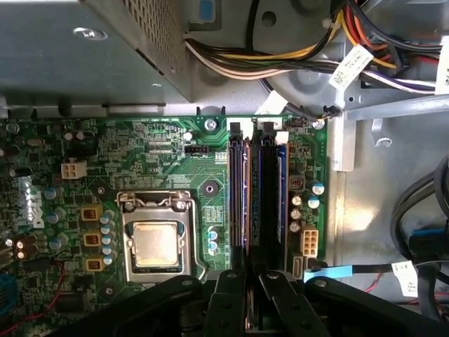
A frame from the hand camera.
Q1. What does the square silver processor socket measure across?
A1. Roughly 3.0 centimetres

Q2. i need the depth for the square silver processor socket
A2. Roughly 19.1 centimetres

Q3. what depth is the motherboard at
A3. Roughly 19.1 centimetres

